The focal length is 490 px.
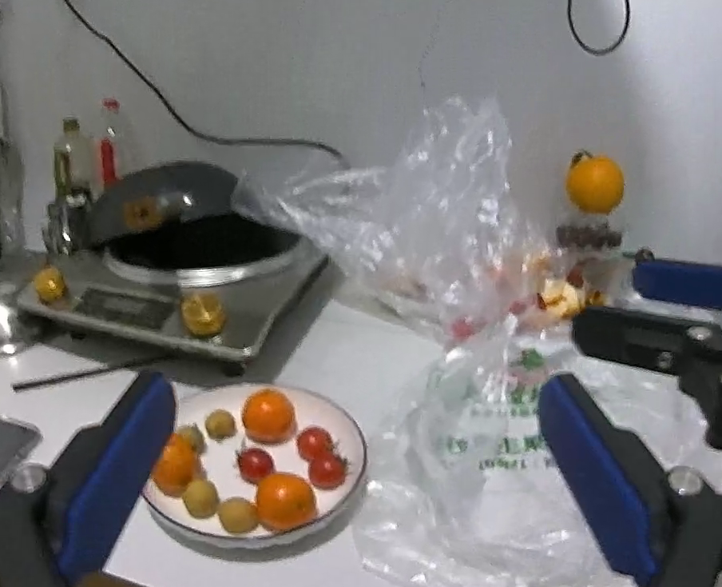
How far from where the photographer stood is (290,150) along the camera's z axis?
2.745 ft

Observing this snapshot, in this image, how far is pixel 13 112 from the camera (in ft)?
2.849

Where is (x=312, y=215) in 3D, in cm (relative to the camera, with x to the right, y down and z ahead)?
(-6.3, -10.1, 62.8)

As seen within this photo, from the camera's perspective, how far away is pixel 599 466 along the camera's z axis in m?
0.088

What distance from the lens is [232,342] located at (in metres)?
0.433

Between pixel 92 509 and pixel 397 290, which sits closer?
pixel 92 509

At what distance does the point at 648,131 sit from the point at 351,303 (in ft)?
2.008

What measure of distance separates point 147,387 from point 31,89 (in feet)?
3.642

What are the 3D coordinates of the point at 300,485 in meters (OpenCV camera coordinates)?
(-0.039, 0.127, 0.306)

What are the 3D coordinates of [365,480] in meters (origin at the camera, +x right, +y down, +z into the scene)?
(0.004, 0.145, 0.362)

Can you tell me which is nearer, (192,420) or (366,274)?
(192,420)

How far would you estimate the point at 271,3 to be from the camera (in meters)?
0.741

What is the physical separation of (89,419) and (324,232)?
1.188 ft

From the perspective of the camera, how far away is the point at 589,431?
96mm

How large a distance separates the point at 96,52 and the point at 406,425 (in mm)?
915

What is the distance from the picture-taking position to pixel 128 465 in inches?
3.59

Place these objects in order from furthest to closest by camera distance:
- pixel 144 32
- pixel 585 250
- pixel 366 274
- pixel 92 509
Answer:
1. pixel 144 32
2. pixel 585 250
3. pixel 366 274
4. pixel 92 509

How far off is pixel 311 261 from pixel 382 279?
9.1cm

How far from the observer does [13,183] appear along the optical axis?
0.911 meters

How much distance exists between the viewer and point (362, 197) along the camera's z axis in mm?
673

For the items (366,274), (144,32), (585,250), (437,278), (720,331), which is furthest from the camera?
(144,32)

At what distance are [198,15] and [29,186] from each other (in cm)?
57.2

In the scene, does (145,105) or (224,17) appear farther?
(145,105)
